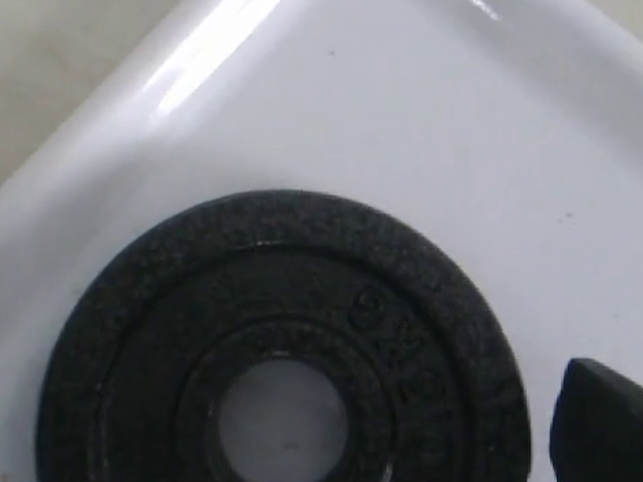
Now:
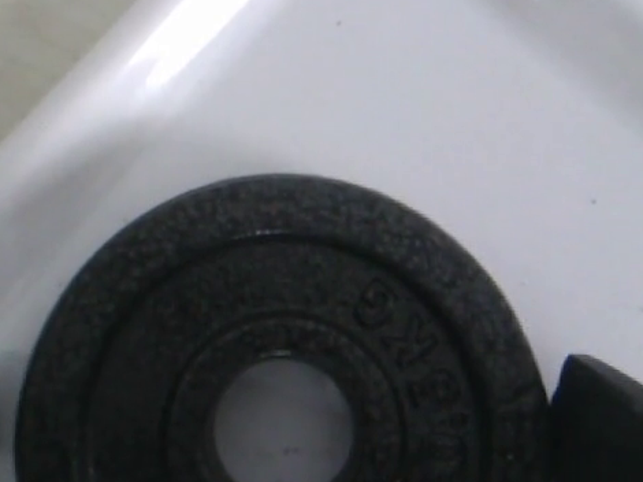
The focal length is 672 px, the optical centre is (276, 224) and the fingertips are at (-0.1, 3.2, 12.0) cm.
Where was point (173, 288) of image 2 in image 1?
[181, 294]
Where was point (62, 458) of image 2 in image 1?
[78, 450]
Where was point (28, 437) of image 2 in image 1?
[48, 431]
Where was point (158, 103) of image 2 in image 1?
[167, 126]
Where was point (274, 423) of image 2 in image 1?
[272, 420]
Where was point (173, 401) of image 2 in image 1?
[180, 398]
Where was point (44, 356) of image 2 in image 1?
[62, 357]
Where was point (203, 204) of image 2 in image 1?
[209, 217]
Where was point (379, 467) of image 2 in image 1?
[371, 458]
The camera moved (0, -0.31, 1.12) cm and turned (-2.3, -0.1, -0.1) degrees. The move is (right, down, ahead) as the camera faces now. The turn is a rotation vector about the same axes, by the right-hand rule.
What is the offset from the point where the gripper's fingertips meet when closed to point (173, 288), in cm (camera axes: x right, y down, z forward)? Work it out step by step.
In image 1: (181, 294)
Lens distortion: small
Without the rotation = (181, 294) rotated by (2.3, 0.1, 0.1) degrees = (182, 267)
Shift in y = 267 − 288 = -21 px
Pixels from centre = 267 − 224 = 43 px
Depth = (focal length × move down − pixels from centre × move ahead) ÷ shift = (672 × (-0.31) − 43 × 1.12) ÷ (-21) = (-208.32 − 48.16) ÷ (-21) = -256.48 ÷ (-21) = 12.2 cm
Right of the camera = (x − centre x) × depth ÷ focal length = (173 − 276) × 12.2 ÷ 672 = -1.9 cm
Down from the camera = (y − centre y) × depth ÷ focal length = (288 − 224) × 12.2 ÷ 672 = 1.2 cm
From the fingertips = (right, down, depth) − fingertips = (-1.9, 1.2, 12.2) − (-0.1, 3.2, 12.0) = (-1.8, -2.0, 0.2) cm
If I closed now, would that point be between the fingertips? maybe
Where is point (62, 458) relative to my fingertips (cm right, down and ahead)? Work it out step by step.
In image 1: (78, 450)
Lens distortion: small
Without the rotation = (78, 450) rotated by (2.3, 0.1, 0.1) degrees = (81, 420)
Shift in y = 420 − 458 = -38 px
Pixels from centre = 420 − 224 = 196 px
Depth = (focal length × move down − pixels from centre × move ahead) ÷ shift = (672 × (-0.31) − 196 × 1.12) ÷ (-38) = (-208.32 − 219.52) ÷ (-38) = -427.84 ÷ (-38) = 11.3 cm
Right of the camera = (x − centre x) × depth ÷ focal length = (62 − 276) × 11.3 ÷ 672 = -3.6 cm
Down from the camera = (y − centre y) × depth ÷ focal length = (458 − 224) × 11.3 ÷ 672 = 3.9 cm
From the fingertips = (right, down, depth) − fingertips = (-3.6, 3.9, 11.3) − (-0.1, 3.2, 12.0) = (-3.5, 0.7, -0.7) cm
If I closed now, would that point be between the fingertips? maybe
